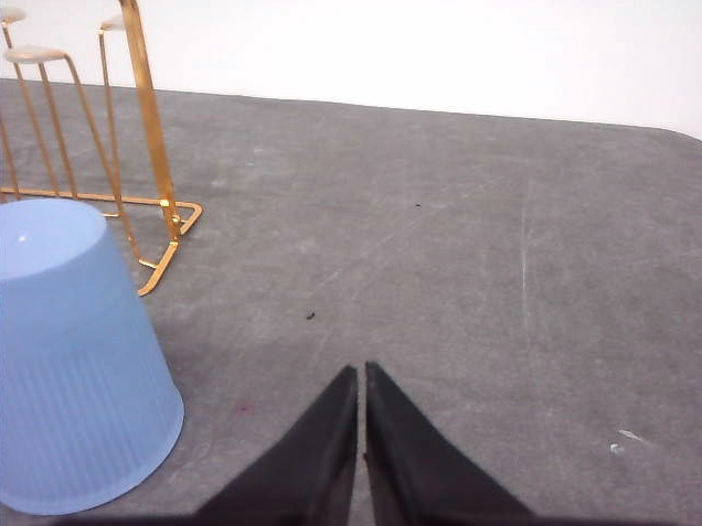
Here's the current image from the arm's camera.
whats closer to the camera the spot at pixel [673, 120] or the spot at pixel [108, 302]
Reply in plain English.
When the spot at pixel [673, 120] and the spot at pixel [108, 302] are compared by distance to the camera, the closer is the spot at pixel [108, 302].
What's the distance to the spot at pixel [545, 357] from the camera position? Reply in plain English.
The camera sees the spot at pixel [545, 357] at a depth of 29.3 cm.
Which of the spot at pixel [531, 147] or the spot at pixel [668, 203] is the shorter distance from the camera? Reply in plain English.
Measured from the camera, the closer of the spot at pixel [531, 147] and the spot at pixel [668, 203] is the spot at pixel [668, 203].
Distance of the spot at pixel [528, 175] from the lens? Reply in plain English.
The spot at pixel [528, 175] lies at roughly 51.4 cm from the camera.
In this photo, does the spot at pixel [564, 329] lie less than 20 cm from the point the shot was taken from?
no
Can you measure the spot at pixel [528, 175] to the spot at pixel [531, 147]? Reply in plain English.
The distance from the spot at pixel [528, 175] to the spot at pixel [531, 147] is 9.2 cm.
